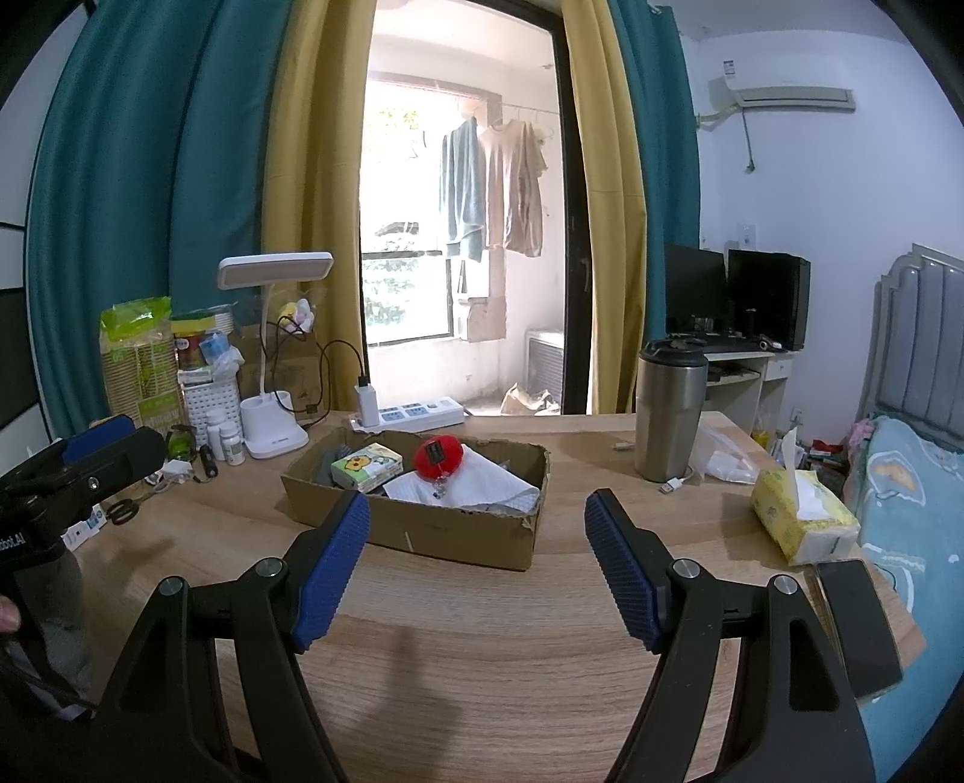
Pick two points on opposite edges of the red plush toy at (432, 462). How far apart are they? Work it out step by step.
Actual size ≈ 5.4 cm
Edges: (418, 475), (458, 441)
Size in pixels = sqrt((458 - 418)^2 + (475 - 441)^2) = 52 px
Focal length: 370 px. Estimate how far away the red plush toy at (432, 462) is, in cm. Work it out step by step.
Depth = focal length * actual size / size in pixels = 370 * 5.4 / 52 = 38.4 cm
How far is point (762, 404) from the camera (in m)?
1.43
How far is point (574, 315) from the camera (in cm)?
133.9
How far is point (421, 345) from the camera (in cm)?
253.7
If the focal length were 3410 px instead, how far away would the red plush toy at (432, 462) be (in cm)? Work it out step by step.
Depth = focal length * actual size / size in pixels = 3410 * 5.4 / 52 = 354.1 cm
